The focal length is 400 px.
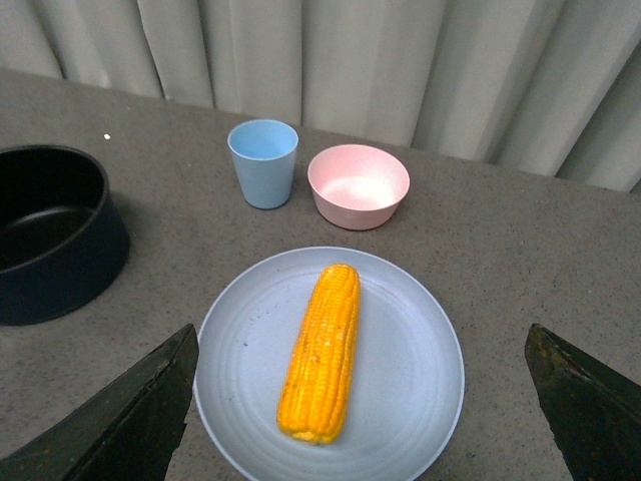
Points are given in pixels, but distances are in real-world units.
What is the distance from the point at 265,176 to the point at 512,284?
29.5 cm

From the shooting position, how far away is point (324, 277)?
366 millimetres

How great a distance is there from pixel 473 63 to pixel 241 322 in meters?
0.43

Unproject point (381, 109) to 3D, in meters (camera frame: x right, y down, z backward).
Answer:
(0.086, -0.194, -0.570)

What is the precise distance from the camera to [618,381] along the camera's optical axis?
7.7 cm

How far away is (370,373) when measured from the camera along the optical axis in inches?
13.67

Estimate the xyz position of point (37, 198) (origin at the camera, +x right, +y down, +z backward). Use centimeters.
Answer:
(-31.7, -5.2, -44.2)

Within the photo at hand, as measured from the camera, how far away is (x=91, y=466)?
61 millimetres

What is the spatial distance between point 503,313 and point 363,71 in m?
0.35

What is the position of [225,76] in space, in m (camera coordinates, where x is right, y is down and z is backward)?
(-0.145, -0.257, -0.605)

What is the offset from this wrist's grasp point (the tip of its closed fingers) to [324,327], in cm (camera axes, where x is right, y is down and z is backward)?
(-0.5, 4.4, -22.3)

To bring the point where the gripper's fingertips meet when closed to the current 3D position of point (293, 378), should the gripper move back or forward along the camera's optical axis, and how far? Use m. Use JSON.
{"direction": "forward", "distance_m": 0.199}

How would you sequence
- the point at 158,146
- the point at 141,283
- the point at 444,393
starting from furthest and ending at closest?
1. the point at 158,146
2. the point at 141,283
3. the point at 444,393

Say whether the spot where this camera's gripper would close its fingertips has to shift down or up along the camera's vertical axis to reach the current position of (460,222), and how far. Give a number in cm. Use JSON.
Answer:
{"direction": "up", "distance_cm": 5.0}

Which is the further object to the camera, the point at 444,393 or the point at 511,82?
the point at 511,82

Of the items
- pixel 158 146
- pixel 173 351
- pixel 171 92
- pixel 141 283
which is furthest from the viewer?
pixel 171 92

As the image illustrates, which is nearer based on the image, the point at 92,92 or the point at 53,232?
the point at 53,232

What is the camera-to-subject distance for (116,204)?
0.48 m

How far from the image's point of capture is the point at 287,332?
370 millimetres

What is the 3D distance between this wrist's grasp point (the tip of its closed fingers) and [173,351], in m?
0.04

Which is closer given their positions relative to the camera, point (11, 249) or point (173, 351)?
point (173, 351)

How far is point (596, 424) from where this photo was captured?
0.08 m

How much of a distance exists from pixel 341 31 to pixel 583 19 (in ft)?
0.94

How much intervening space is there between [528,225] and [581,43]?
0.23m

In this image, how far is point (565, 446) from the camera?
0.09 m

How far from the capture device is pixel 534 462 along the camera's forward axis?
12.35 inches

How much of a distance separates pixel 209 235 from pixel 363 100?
29.2 centimetres
